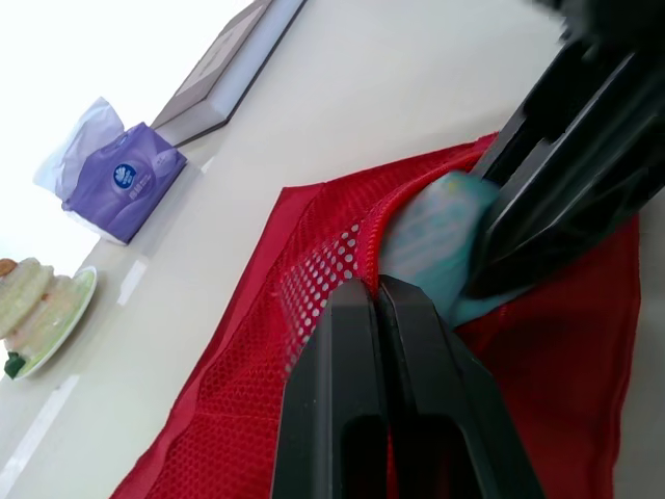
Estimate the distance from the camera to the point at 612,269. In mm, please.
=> 105 millimetres.
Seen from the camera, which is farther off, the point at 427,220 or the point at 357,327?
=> The point at 427,220.
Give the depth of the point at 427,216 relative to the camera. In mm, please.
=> 111 millimetres.
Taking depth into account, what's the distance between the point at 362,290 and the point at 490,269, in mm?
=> 38 millimetres.
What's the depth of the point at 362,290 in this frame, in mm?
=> 87 millimetres.
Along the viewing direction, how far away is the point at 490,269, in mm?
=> 103 millimetres.
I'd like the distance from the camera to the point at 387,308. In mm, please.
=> 79 millimetres.
